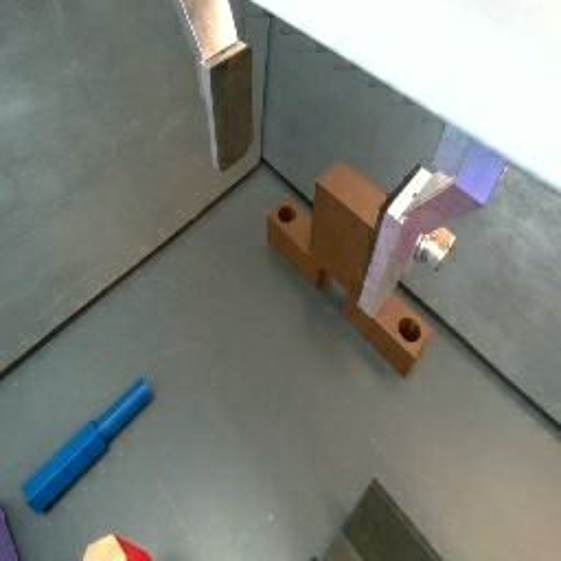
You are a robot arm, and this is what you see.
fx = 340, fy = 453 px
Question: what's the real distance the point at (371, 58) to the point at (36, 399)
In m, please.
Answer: 0.341 m

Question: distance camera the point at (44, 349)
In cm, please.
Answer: 32.1 cm

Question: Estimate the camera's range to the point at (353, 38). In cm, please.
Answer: 7.5 cm

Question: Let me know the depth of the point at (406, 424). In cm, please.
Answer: 28.9 cm

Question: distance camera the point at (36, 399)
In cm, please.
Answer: 29.9 cm

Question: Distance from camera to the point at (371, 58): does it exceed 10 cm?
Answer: no

